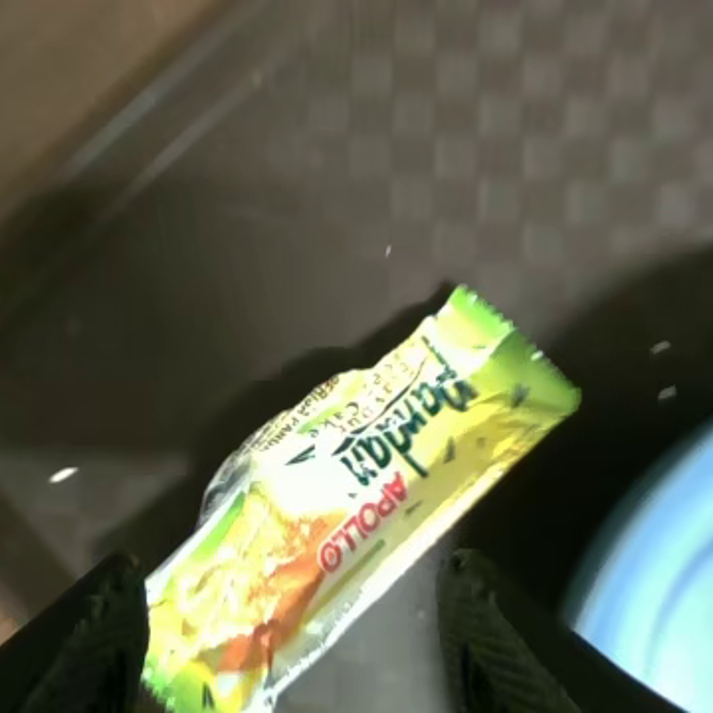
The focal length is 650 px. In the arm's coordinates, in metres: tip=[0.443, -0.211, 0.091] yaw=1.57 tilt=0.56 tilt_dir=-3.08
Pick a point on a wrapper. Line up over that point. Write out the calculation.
Wrapper: at (341, 492)
Going straight down, the gripper lands at: (292, 515)
Gap right in the picture ≈ 0.013 m
Gap up in the picture ≈ 0.006 m
Picture right, in the arm's axes = (cos(yaw), sin(yaw)) = (cos(1.57), sin(1.57)) = (0.001, 1.000)
Picture up, in the arm's axes = (-sin(yaw), cos(yaw)) = (-1.000, 0.001)
Move = gap right × picture right + gap up × picture up = 0.013 × (0.001, 1.000) + 0.006 × (-1.000, 0.001) = (-0.006, 0.013) m
Goal = tip + move = (0.443, -0.211) + (-0.006, 0.013) = (0.437, -0.198) m
Length of the move = √((-0.006)² + 0.013²) = 0.014 m
Lined up before moving (within 0.02 m)? 0.014 < 0.02, so yes
